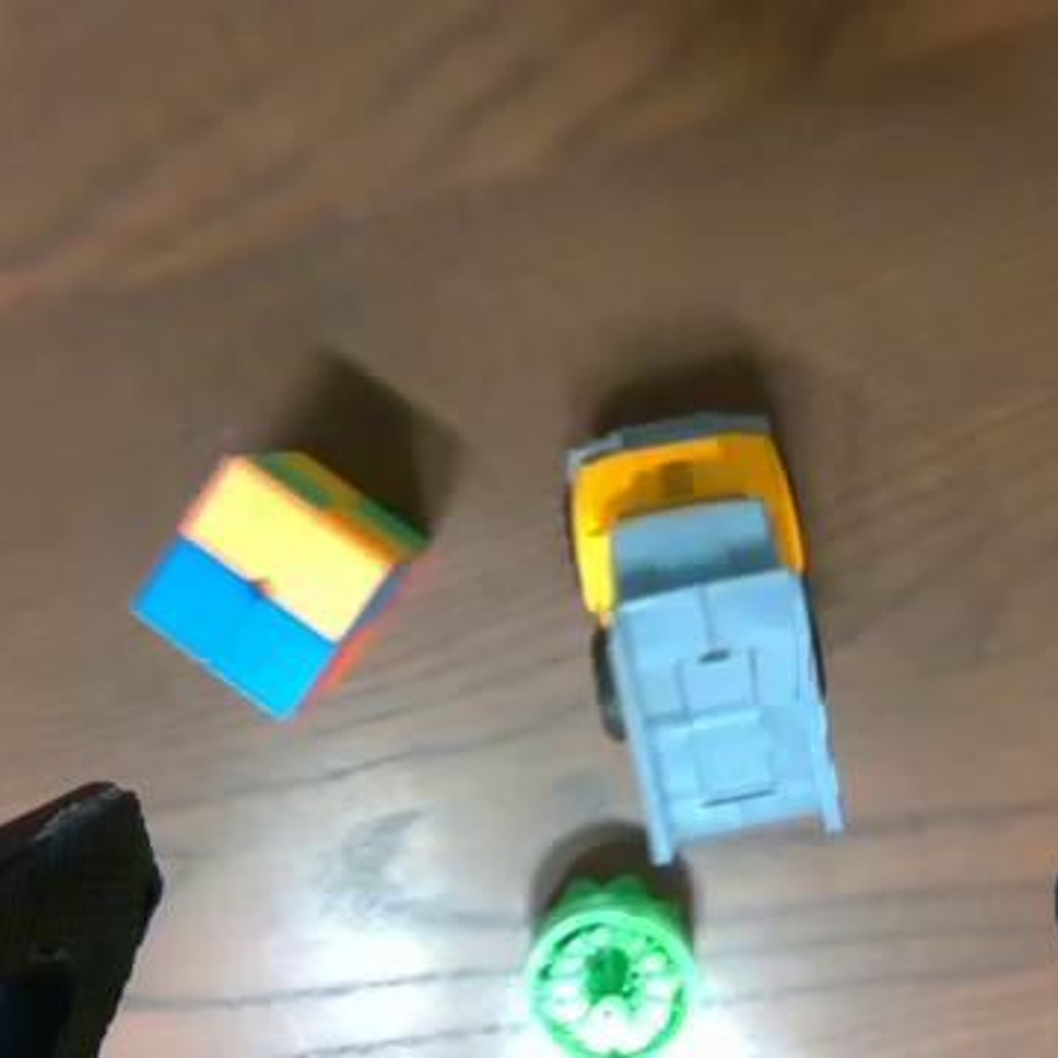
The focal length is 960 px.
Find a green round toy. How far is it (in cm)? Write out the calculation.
Pixel: (612, 974)
Opposite edges: (527, 965), (695, 965)
Span in pixels = 695 − 527 = 168 px
True span ≈ 4.8 cm
Depth = focal length × true span / span in pixels = 960 × 4.8 / 168 = 27.4 cm
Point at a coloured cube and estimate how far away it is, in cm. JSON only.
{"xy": [274, 577], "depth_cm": 24.1}
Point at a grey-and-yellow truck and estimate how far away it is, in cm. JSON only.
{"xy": [706, 636], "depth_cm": 21.2}
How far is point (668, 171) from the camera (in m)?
0.28
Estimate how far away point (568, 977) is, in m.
0.28
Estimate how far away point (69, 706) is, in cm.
30.0
